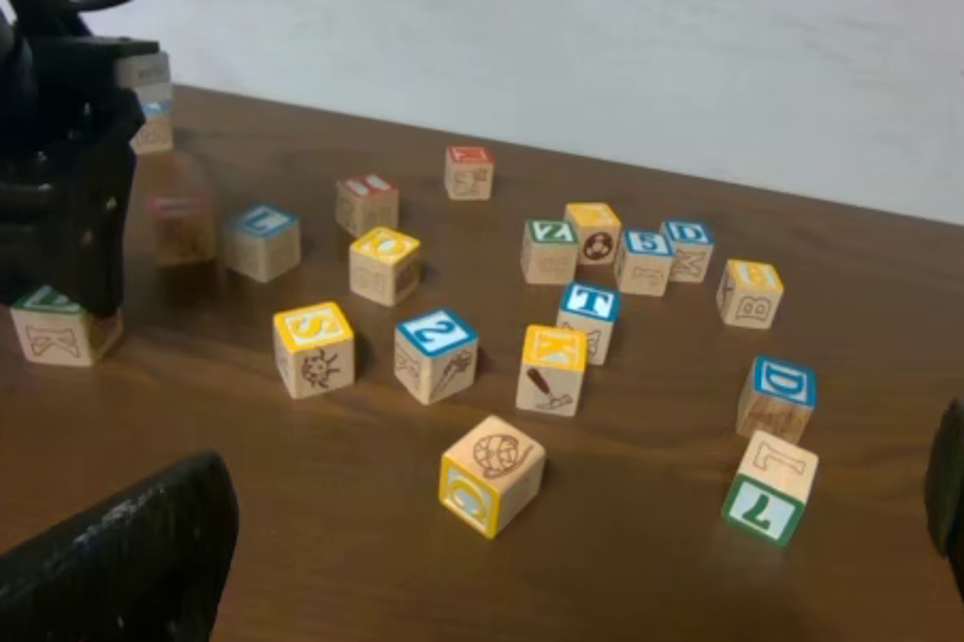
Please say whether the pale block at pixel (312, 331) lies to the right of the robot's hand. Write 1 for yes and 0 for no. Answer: 0
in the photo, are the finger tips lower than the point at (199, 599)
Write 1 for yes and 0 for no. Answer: 0
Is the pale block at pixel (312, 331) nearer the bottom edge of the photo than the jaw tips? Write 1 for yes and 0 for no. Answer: 0
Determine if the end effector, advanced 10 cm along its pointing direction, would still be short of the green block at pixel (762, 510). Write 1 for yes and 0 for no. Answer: 1
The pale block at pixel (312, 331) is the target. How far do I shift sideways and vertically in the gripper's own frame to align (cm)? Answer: 12.3 to the left / 9.0 down
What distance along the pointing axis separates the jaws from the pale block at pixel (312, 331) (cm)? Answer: 20.3
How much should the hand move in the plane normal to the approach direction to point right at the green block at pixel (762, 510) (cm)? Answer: 7.8 to the right / 14.7 down
